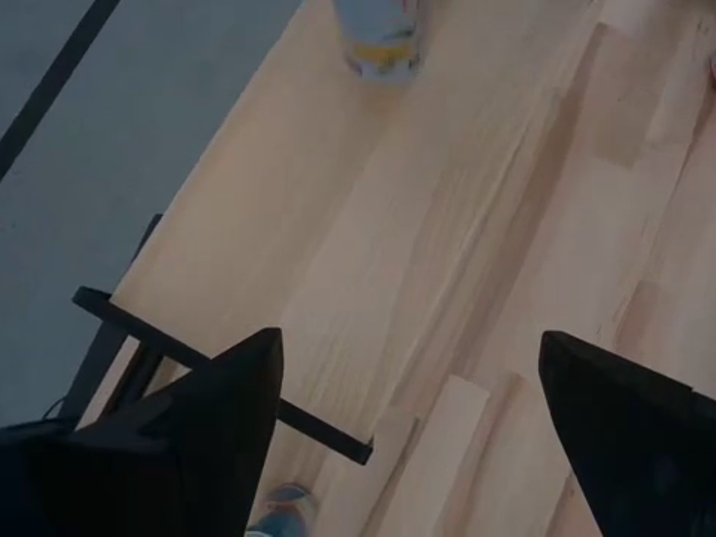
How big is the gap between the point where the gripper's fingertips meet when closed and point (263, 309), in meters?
0.23

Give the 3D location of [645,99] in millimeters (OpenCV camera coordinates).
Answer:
(308, -182, 502)

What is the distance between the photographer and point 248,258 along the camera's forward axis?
33.0cm

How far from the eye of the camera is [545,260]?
0.47 m

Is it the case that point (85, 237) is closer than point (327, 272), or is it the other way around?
point (327, 272)

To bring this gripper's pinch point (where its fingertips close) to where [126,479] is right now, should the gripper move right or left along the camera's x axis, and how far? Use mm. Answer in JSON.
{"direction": "left", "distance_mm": 39}

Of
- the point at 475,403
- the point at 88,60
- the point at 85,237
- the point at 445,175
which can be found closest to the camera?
the point at 445,175

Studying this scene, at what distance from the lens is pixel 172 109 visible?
142.9cm

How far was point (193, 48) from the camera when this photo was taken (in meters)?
1.47

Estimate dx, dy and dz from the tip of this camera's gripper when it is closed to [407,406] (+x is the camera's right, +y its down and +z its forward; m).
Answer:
(0.031, 0.108, 0.337)

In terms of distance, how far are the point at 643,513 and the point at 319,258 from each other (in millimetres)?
270

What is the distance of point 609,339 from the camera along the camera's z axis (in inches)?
17.76

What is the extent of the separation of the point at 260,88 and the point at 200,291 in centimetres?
15.4

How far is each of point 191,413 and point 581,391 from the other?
6.7 cm

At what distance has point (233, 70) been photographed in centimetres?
144.7

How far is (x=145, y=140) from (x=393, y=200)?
1.29m

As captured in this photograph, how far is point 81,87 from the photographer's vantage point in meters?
1.46

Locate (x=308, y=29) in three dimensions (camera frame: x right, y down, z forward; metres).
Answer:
(-0.037, -0.180, 0.366)

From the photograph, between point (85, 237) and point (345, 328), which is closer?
point (345, 328)

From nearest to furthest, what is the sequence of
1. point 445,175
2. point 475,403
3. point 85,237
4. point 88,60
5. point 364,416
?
point 364,416
point 445,175
point 475,403
point 85,237
point 88,60

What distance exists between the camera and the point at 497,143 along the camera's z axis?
13.46 inches

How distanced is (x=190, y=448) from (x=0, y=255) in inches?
63.47

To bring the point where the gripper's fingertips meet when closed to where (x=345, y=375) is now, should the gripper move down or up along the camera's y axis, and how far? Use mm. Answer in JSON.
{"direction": "down", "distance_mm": 48}

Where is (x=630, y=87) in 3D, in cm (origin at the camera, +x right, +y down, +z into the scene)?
(29.3, -19.6, 50.5)

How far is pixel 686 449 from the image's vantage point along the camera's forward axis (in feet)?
0.20

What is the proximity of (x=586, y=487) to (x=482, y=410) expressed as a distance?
1.228 feet

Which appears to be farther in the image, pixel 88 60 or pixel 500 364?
pixel 88 60
